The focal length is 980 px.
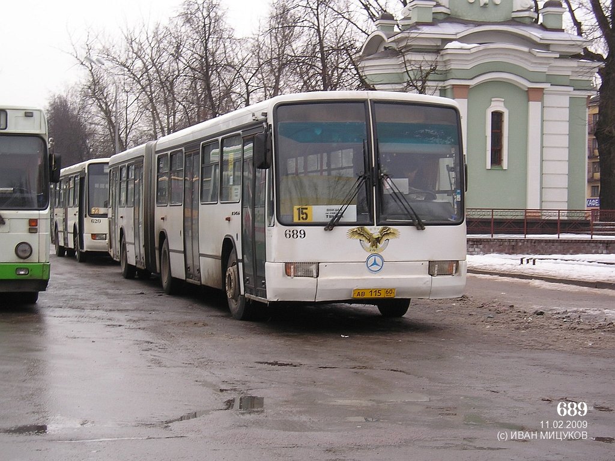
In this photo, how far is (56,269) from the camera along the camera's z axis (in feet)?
83.0

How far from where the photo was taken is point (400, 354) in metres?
10.4

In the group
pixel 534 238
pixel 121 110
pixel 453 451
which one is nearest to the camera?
pixel 453 451

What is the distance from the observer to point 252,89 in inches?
1708

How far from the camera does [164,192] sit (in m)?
18.0

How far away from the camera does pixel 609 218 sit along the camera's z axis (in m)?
38.7

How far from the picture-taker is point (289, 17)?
3647cm

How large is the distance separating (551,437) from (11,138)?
9961 millimetres

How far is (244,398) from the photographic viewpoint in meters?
7.79

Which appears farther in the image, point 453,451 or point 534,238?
point 534,238

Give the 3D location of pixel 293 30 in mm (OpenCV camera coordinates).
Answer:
(-526, -7471, 36625)

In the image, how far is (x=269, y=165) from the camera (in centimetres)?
1177

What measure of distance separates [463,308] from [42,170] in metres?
6.80

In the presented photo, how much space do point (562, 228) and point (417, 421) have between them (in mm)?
33084

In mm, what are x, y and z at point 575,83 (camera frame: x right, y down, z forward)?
(11376, -6230, 41656)

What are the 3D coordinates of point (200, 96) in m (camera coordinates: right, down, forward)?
(-5.01, -6.31, 46.12)

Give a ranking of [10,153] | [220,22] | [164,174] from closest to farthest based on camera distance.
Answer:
[10,153], [164,174], [220,22]

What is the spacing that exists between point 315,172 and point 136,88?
46.1m

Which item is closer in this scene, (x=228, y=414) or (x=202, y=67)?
(x=228, y=414)

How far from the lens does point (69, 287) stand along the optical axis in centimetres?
1925

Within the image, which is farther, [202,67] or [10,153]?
[202,67]

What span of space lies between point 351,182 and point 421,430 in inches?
217

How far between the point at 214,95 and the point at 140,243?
27.6 metres
